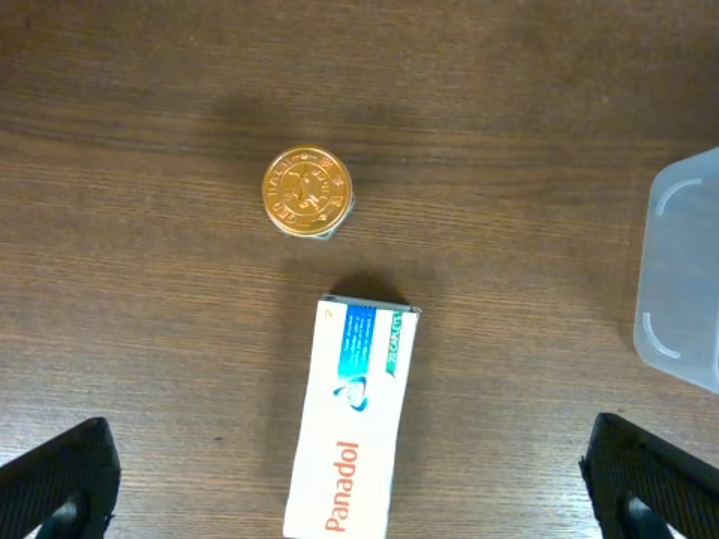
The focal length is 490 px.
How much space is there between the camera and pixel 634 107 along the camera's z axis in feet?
0.884

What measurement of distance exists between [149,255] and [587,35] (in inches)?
10.61

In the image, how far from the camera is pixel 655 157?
0.886 feet

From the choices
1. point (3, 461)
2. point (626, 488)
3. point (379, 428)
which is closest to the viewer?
point (626, 488)

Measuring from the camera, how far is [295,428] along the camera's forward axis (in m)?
0.264

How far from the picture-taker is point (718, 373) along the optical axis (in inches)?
8.44

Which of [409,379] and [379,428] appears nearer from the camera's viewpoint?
[379,428]

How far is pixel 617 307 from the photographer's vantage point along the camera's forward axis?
0.885 feet

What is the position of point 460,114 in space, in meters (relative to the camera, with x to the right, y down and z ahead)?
(0.055, -0.085, 0.266)

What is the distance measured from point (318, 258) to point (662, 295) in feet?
0.625

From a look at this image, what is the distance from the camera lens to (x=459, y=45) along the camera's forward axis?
0.266 meters

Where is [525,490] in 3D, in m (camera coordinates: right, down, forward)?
(0.092, 0.123, 0.269)

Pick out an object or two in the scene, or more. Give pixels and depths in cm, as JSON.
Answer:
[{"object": "white Panadol box", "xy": [355, 427], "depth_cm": 23.1}, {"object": "small gold-capped jar", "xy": [307, 190], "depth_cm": 21.3}]

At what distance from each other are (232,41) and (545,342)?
9.34 inches

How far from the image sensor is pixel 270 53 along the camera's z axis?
263mm

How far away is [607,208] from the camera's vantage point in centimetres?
26.9

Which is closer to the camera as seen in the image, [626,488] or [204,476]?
[626,488]

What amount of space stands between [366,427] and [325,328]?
2.02 inches
